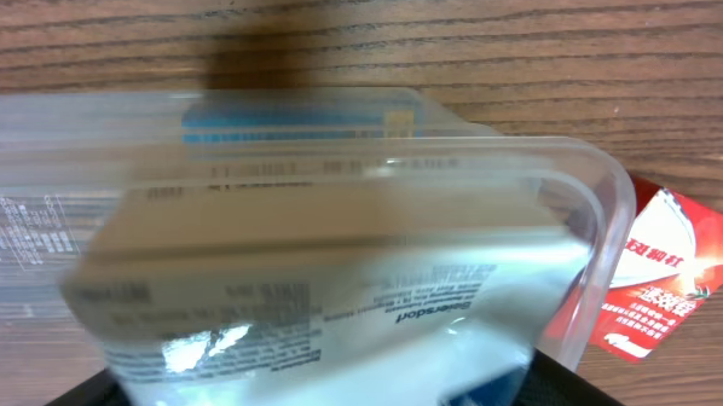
Within the frame, could more equal-width items be lined up side by side to the left of the red packet at (667, 277) than to its right?
yes

From the camera's view, to sweep the red packet at (667, 277) away from the gripper, do you sweep to the right?
yes

